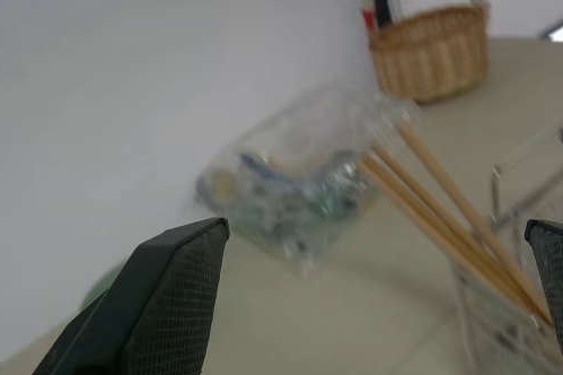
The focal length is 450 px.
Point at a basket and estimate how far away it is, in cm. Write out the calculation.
Pixel: (429, 57)
Edge pixels: (363, 15), (486, 15)
Size in pixels = 486 - 363 = 123 px
Real size ~ 20.3 cm
Distance from the camera = focal length * real size / size in pixels = 450 * 20.3 / 123 = 74.3 cm
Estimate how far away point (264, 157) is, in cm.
63.1
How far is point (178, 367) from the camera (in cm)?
7.4
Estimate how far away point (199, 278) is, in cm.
8.4
